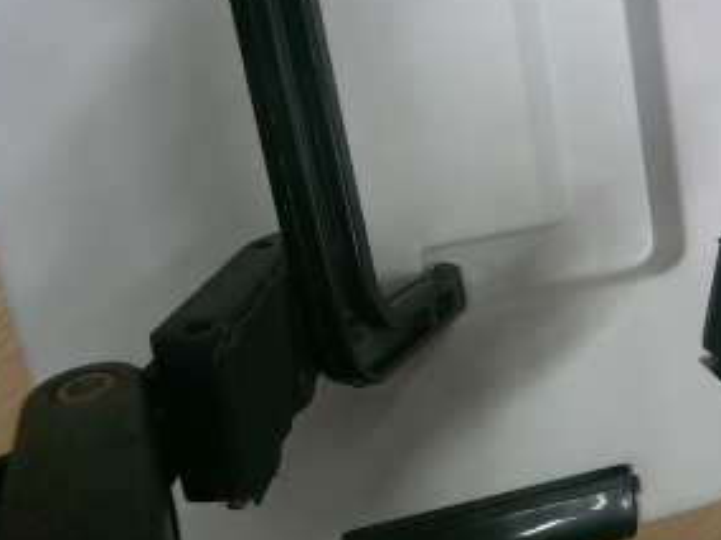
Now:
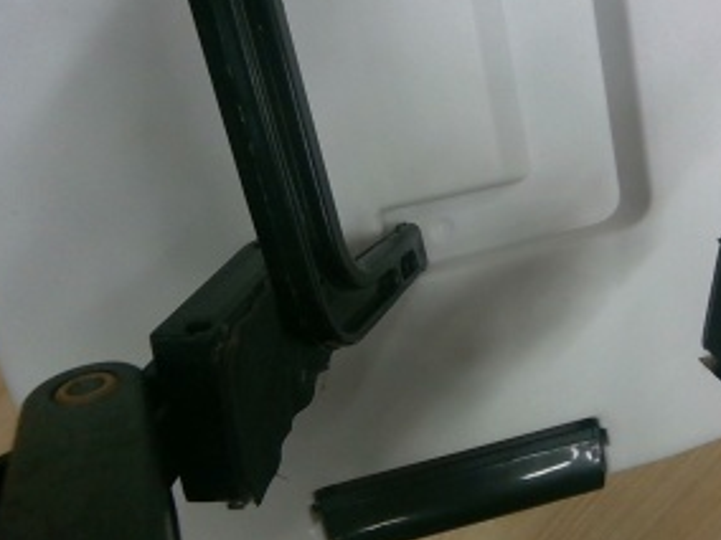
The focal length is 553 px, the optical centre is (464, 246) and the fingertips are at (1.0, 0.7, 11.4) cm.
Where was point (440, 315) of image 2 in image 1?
[475, 356]
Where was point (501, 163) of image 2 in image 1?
[541, 205]
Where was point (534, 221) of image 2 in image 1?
[572, 264]
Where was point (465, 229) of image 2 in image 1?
[505, 271]
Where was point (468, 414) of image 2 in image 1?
[497, 457]
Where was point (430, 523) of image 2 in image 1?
out of view
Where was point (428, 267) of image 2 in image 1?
[467, 308]
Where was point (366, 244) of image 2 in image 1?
[403, 284]
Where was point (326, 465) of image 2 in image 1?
[354, 506]
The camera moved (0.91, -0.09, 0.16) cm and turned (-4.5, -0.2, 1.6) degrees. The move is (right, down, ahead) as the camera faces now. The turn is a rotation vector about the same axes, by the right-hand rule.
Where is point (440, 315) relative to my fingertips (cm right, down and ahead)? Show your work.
Same point in image 1: (475, 356)
Lens distortion: small
Corrected for the turn = (475, 356) rotated by (4.5, 0.2, -1.6) degrees = (479, 311)
Parallax in x = 479 - 440 = 39 px
Pixels from centre = 479 - 464 = 15 px
Depth = (focal length × move right - pixels from centre × move ahead) / parallax = (553 × 0.91 - 15 × 0.16) / 39 = (503.23 - 2.4) / 39 = 500.83 / 39 = 12.8 cm
Right of the camera = (x - centre x) × depth / focal length = (440 - 464) × 12.8 / 553 = -0.6 cm
Down from the camera = (y - centre y) × depth / focal length = (315 - 246) × 12.8 / 553 = 1.6 cm
From the fingertips = (right, down, depth) - fingertips = (-0.6, 1.6, 12.8) - (1.0, 0.7, 11.4) = (-1.6, 0.9, 1.4) cm
Between the fingers? maybe
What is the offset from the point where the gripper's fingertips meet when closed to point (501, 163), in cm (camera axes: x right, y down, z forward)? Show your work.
Same point in image 1: (541, 205)
Lens distortion: small
Corrected for the turn = (541, 205) rotated by (4.5, 0.2, -1.6) degrees = (542, 159)
Parallax in x = 542 - 501 = 41 px
Pixels from centre = 542 - 464 = 78 px
Depth = (focal length × move right - pixels from centre × move ahead) / parallax = (553 × 0.91 - 78 × 0.16) / 41 = (503.23 - 12.48) / 41 = 490.75 / 41 = 12.0 cm
Right of the camera = (x - centre x) × depth / focal length = (501 - 464) × 12.0 / 553 = 0.8 cm
Down from the camera = (y - centre y) × depth / focal length = (163 - 246) × 12.0 / 553 = -1.8 cm
From the fingertips = (right, down, depth) - fingertips = (0.8, -1.8, 12.0) - (1.0, 0.7, 11.4) = (-0.2, -2.5, 0.6) cm
Between the fingers? no
